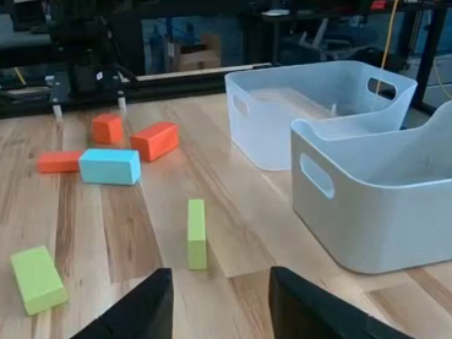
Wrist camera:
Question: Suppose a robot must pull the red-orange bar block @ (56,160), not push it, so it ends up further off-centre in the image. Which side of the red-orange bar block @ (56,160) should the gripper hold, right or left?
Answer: Left.

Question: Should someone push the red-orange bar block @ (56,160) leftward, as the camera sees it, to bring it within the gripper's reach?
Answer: No.

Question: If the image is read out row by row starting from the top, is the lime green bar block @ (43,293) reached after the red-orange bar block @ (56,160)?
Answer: Yes.

